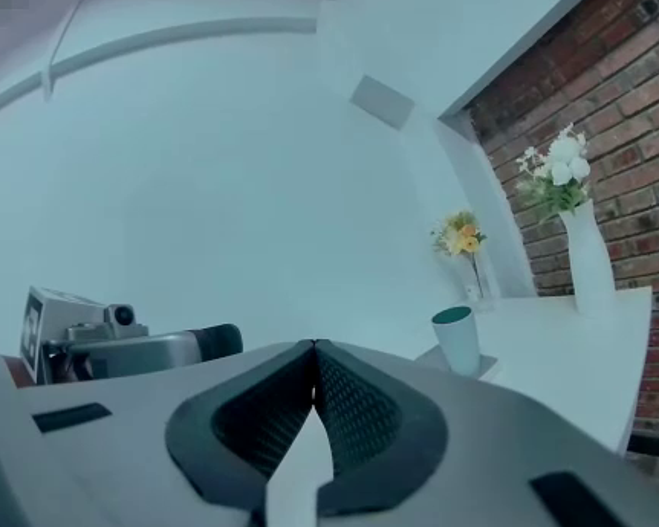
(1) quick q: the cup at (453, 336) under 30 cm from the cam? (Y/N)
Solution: N
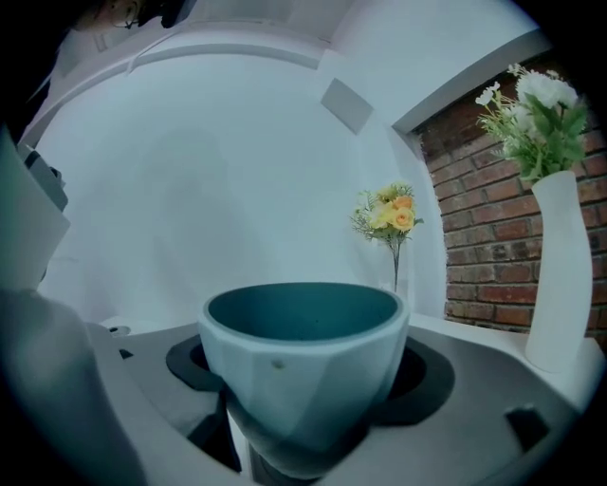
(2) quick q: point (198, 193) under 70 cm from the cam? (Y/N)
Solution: Y
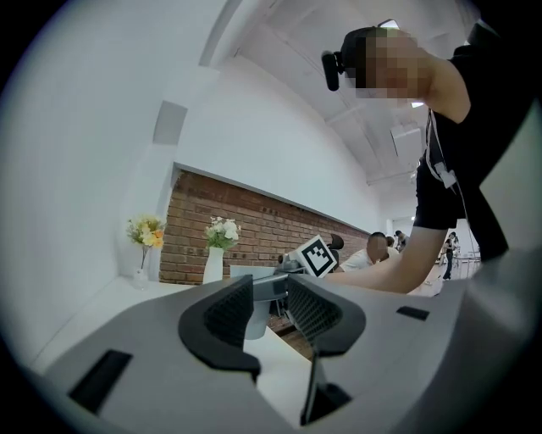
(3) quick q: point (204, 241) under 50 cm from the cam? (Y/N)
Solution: N
